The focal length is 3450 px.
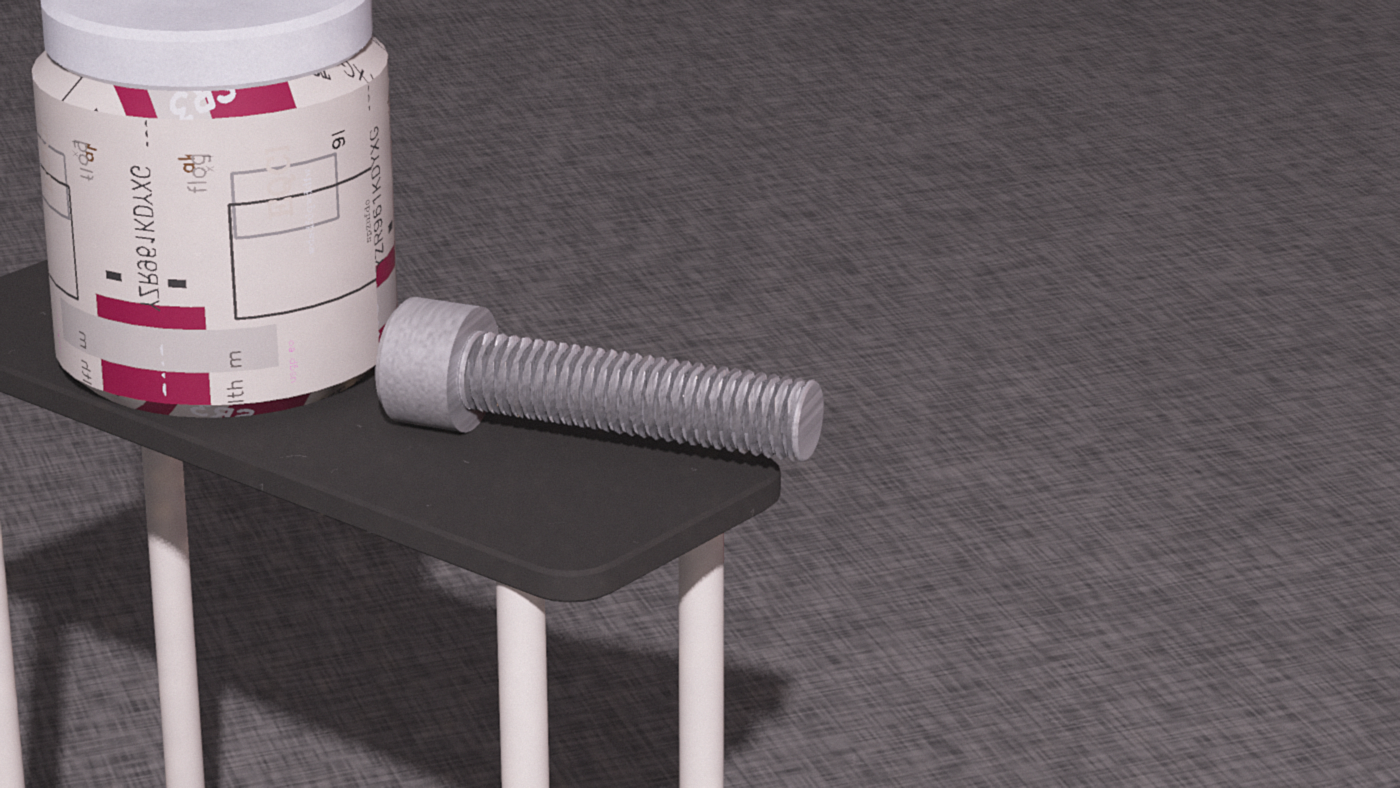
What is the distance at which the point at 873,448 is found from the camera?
1.388 m

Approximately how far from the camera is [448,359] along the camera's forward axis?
0.827m

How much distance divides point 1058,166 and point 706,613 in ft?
2.885

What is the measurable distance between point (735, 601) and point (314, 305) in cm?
44.3

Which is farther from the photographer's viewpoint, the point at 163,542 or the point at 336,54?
the point at 163,542

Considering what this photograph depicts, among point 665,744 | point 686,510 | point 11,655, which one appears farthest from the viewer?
point 665,744

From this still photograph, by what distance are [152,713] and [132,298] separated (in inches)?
14.82

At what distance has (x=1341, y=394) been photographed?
143.6cm

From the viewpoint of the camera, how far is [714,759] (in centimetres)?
86.6

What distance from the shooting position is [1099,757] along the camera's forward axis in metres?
1.157

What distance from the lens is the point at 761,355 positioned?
1476 mm

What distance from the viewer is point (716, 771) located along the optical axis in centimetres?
86.8

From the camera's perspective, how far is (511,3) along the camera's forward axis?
1.945 meters

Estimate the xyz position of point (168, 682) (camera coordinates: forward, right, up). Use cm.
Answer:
(99.7, -15.4, -8.3)

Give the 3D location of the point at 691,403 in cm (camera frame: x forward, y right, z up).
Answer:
(81.4, -0.2, -0.2)

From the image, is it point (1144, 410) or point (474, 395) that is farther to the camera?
point (1144, 410)

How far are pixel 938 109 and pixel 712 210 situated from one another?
0.188m

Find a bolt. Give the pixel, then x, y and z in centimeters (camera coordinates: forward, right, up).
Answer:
(583, 387), at (82.2, -2.8, 0.2)
